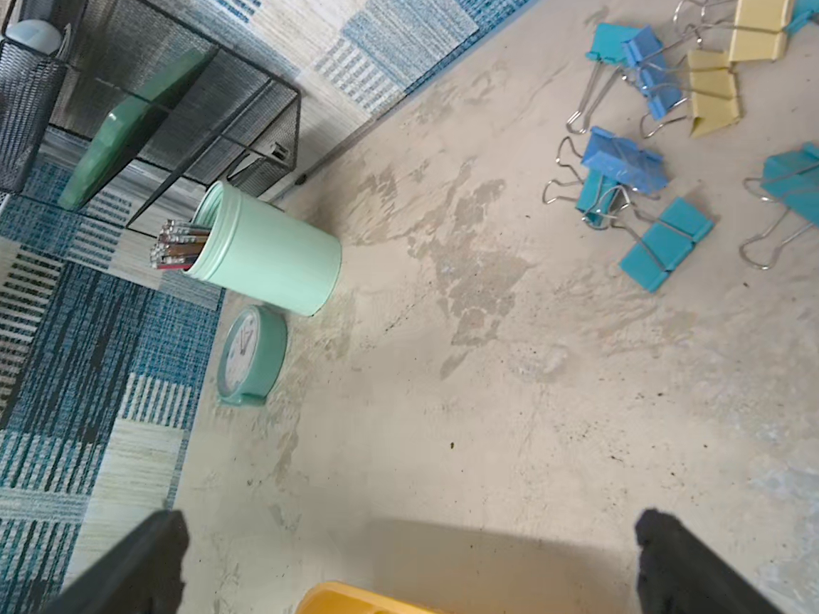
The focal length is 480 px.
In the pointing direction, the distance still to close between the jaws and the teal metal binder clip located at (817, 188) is 16.8 centimeters.
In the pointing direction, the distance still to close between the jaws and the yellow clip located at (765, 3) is 25.3 centimeters.
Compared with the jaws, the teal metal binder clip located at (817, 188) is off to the right.
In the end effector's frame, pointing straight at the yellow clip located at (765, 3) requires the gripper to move up.
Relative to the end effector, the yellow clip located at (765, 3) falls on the right.
